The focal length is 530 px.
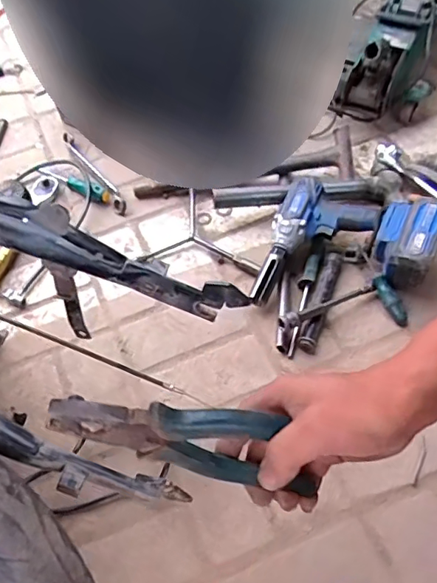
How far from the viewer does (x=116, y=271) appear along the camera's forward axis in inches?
21.46

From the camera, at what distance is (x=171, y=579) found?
59.3cm

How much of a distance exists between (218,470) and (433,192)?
0.751 meters

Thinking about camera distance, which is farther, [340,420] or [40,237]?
[40,237]

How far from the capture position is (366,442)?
306 mm

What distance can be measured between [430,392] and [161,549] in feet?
1.449

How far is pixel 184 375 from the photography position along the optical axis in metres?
0.772

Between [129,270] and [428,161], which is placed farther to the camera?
[428,161]

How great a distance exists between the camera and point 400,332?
80.2cm

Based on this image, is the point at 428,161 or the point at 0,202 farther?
the point at 428,161

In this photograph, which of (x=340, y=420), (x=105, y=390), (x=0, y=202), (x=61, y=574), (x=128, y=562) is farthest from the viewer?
(x=105, y=390)

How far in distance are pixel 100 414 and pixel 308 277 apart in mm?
589

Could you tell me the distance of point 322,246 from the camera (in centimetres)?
88.8

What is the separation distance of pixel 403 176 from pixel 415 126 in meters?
0.195

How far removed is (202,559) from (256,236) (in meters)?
0.532

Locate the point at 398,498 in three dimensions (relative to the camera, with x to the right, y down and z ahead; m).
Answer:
(0.224, 0.259, 0.644)

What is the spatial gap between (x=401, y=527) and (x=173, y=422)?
448 mm

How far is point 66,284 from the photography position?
1.924ft

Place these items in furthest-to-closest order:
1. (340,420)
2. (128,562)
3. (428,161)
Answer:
(428,161)
(128,562)
(340,420)

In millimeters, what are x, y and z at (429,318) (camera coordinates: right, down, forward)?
(322, 45, 836)

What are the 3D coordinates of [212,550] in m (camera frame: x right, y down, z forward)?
(-0.007, 0.321, 0.617)

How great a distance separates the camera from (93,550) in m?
0.607

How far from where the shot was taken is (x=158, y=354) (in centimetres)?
80.3
